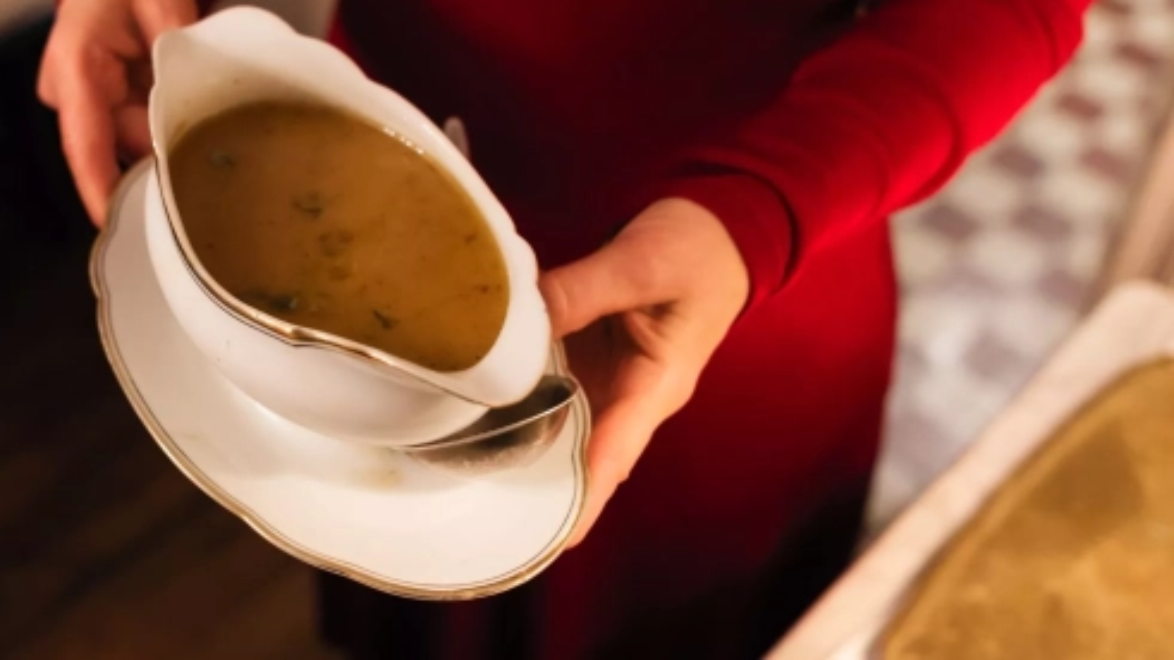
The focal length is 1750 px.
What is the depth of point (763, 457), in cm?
82.6
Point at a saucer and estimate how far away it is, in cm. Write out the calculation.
Pixel: (312, 467)
Endpoints: (101, 324), (532, 577)
Apparent size = √((532 - 101)² + (577 - 324)²) = 500 px
True size ≈ 18.1 cm
Depth = focal length × true size / apparent size = 1750 × 18.1 / 500 = 63.4 cm
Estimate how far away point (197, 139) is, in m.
0.642
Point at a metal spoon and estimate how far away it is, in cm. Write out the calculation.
Pixel: (505, 422)
Endpoints: (457, 120), (505, 465)
Apparent size = √((505 - 457)² + (465 - 120)²) = 348 px
True size ≈ 12.2 cm
Depth = focal length × true size / apparent size = 1750 × 12.2 / 348 = 61.4 cm
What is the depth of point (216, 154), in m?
0.639
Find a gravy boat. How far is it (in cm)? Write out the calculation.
Pixel: (290, 347)
Endpoints: (180, 32), (443, 434)
Apparent size = √((443 - 180)² + (434 - 32)²) = 480 px
True size ≈ 16.3 cm
Depth = focal length × true size / apparent size = 1750 × 16.3 / 480 = 59.4 cm
